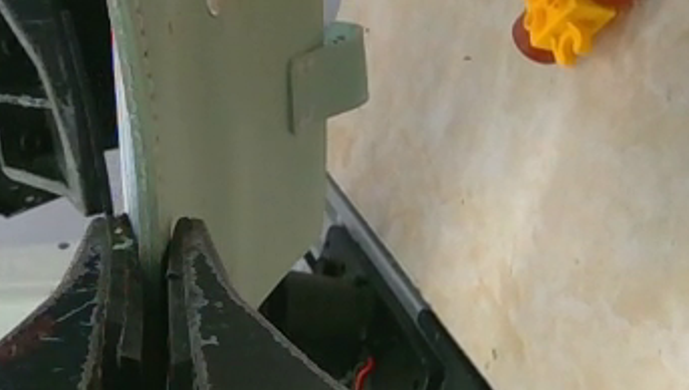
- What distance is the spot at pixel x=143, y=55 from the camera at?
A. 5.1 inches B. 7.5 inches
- A
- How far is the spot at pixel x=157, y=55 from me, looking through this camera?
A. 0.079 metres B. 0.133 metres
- B
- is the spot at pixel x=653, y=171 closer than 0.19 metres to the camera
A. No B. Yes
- A
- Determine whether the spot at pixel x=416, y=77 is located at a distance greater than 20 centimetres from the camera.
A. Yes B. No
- A
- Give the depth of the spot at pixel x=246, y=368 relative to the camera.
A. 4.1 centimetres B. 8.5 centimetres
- B
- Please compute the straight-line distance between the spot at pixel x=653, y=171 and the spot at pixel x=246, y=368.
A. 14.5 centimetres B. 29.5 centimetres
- B
